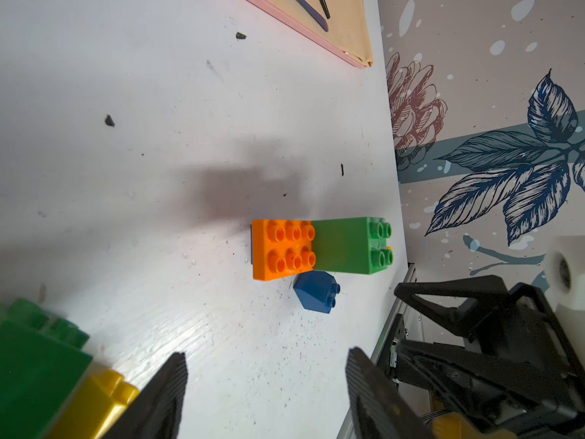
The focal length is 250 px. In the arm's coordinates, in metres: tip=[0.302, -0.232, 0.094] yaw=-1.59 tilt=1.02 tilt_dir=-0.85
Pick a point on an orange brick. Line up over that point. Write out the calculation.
Orange brick: pixel (283, 256)
Where the gripper would land: (158, 324)
Gap right in the image ≈ 0.042 m
Gap up in the image ≈ 0.037 m
Image right, in the arm's axes = (cos(yaw), sin(yaw)) = (cos(-1.59), sin(-1.59)) = (-0.019, -1.000)
Image up, in the arm's axes = (-sin(yaw), cos(yaw)) = (1.000, -0.019)
Move = gap right × image right + gap up × image up = 0.042 × (-0.019, -1.000) + 0.037 × (1.000, -0.019) = (0.036, -0.043) m
New position = tip + move = (0.302, -0.232) + (0.036, -0.043) = (0.338, -0.275) m
Distance to move = √(0.036² + (-0.043)²) = 0.056 m
Lined up before moving (within 0.02 m)? 0.056 ≥ 0.02, so no
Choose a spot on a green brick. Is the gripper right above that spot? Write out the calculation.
Green brick: pixel (351, 240)
Where the gripper would land: (158, 324)
Gap right in the image ≈ 0.077 m
Gap up in the image ≈ 0.045 m
Image right, in the arm's axes = (cos(yaw), sin(yaw)) = (cos(-1.59), sin(-1.59)) = (-0.019, -1.000)
Image up, in the arm's axes = (-sin(yaw), cos(yaw)) = (1.000, -0.019)
Move = gap right × image right + gap up × image up = 0.077 × (-0.019, -1.000) + 0.045 × (1.000, -0.019) = (0.044, -0.078) m
New position = tip + move = (0.302, -0.232) + (0.044, -0.078) = (0.346, -0.310) m
Distance to move = √(0.044² + (-0.078)²) = 0.090 m
Lined up (within 0.02 m)? 0.090 ≥ 0.02, so no
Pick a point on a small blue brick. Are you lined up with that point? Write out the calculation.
Small blue brick: pixel (316, 287)
Where the gripper would land: (158, 324)
Gap right in the image ≈ 0.146 m
Gap up in the image ≈ 0.009 m
Image right, in the arm's axes = (cos(yaw), sin(yaw)) = (cos(-1.59), sin(-1.59)) = (-0.019, -1.000)
Image up, in the arm's axes = (-sin(yaw), cos(yaw)) = (1.000, -0.019)
Move = gap right × image right + gap up × image up = 0.146 × (-0.019, -1.000) + 0.009 × (1.000, -0.019) = (0.006, -0.146) m
New position = tip + move = (0.302, -0.232) + (0.006, -0.146) = (0.308, -0.378) m
Distance to move = √(0.006² + (-0.146)²) = 0.146 m
Lined up (within 0.02 m)? 0.146 ≥ 0.02, so no
